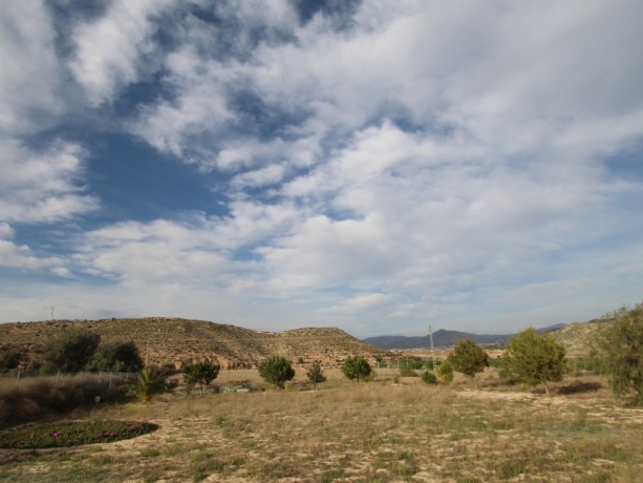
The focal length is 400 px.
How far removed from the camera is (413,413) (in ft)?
65.0

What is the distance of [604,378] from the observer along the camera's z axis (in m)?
29.0

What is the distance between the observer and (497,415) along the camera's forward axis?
18.1 m

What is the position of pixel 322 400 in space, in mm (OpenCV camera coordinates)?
(11, 10180, 25417)

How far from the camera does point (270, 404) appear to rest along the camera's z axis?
952 inches

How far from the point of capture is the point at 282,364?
112 feet

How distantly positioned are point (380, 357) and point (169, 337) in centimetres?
3708

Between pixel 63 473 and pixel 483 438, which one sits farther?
pixel 483 438

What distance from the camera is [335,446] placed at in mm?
13289

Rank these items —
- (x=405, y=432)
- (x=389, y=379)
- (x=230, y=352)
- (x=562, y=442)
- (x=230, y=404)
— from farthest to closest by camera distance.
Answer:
1. (x=230, y=352)
2. (x=389, y=379)
3. (x=230, y=404)
4. (x=405, y=432)
5. (x=562, y=442)

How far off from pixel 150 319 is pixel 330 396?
61.4 metres

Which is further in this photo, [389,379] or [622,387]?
[389,379]

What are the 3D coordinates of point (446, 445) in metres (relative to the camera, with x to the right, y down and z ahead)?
(3.98, 6.60, 13.04)

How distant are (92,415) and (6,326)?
6468 centimetres

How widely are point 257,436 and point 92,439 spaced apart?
20.9 ft

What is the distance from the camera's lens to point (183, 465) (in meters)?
11.2

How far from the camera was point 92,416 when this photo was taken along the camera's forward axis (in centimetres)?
2091

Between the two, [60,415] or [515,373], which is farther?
[515,373]

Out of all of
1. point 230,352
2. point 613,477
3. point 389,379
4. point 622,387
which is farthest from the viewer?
point 230,352

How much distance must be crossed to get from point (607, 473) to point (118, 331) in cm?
7325

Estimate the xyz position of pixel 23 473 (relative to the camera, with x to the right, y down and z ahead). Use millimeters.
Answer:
(-8218, 6394, 10566)

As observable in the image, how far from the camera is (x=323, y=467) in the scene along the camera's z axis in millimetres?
10846

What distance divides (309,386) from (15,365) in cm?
2867
